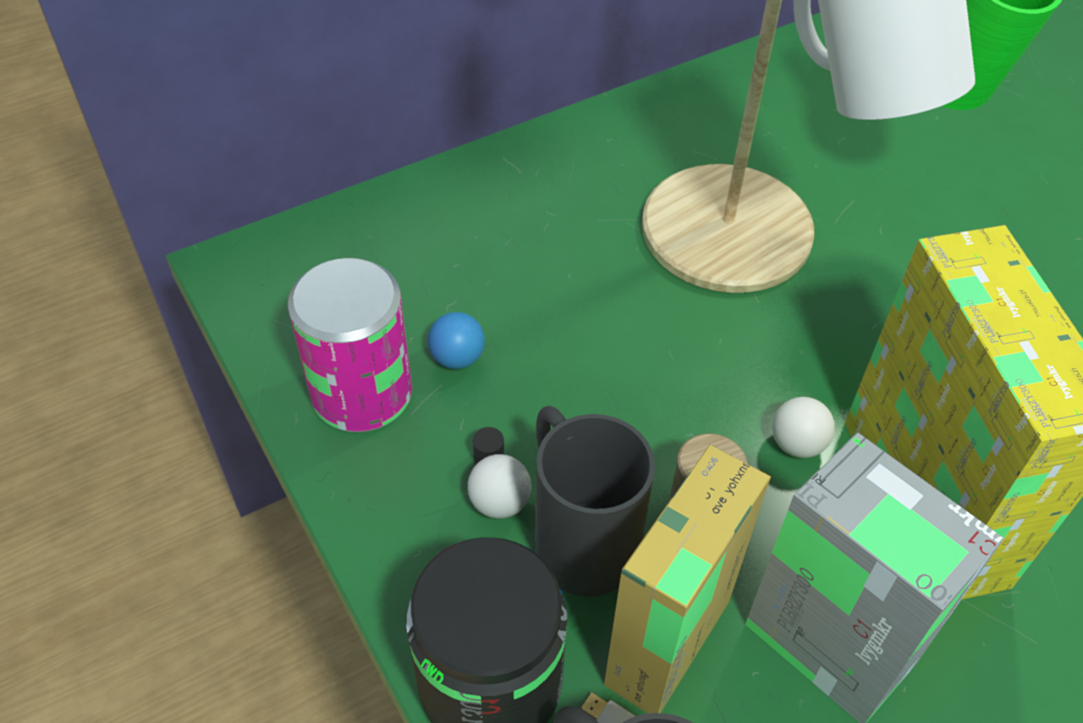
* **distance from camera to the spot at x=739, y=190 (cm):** 88.6
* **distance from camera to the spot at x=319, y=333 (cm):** 71.4
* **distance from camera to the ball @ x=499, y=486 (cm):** 72.5
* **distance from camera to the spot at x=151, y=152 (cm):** 100.6
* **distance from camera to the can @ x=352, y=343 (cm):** 71.5
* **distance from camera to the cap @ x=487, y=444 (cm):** 76.4
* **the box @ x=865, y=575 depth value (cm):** 57.7
